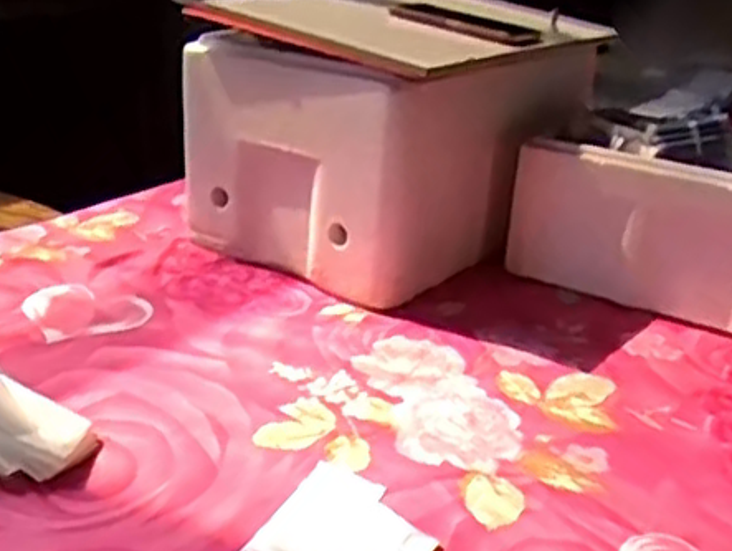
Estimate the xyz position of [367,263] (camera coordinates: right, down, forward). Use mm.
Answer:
(2, -11, 932)

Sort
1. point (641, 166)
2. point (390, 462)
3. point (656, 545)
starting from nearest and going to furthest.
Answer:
point (656, 545)
point (390, 462)
point (641, 166)

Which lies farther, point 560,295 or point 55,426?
point 560,295

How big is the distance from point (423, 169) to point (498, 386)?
22.1 centimetres

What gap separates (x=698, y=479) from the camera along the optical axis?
732mm

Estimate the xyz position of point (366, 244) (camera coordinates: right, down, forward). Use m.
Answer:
(0.000, -0.030, 0.925)

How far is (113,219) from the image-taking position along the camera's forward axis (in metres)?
1.11

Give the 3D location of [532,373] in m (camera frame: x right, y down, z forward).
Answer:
(0.146, 0.085, 0.856)

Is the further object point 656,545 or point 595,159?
point 595,159

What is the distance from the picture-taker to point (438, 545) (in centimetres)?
63.7

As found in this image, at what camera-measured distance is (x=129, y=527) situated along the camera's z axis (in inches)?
24.79

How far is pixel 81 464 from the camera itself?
67.9 centimetres

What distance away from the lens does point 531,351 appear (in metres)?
0.90

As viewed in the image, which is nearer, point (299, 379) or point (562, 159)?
point (299, 379)

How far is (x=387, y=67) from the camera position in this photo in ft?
2.83

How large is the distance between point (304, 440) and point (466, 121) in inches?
14.00

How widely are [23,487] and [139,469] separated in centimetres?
7.9

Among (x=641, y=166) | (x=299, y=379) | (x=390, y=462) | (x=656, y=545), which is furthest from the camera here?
(x=641, y=166)

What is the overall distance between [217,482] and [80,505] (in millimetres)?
95

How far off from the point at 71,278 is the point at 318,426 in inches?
14.03

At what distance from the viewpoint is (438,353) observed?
34.55 inches

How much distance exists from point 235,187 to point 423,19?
265 millimetres

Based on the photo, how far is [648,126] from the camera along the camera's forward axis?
1.05 metres
